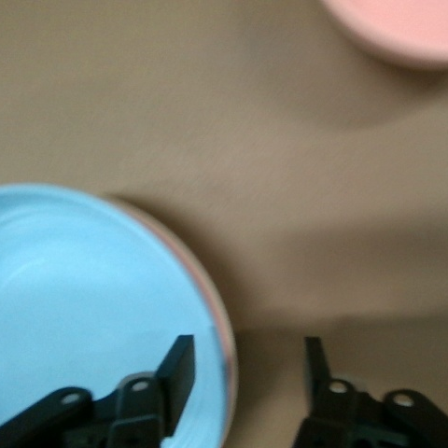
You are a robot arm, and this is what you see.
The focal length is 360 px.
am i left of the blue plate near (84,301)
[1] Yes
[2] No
2
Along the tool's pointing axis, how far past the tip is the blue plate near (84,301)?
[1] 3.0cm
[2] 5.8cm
2
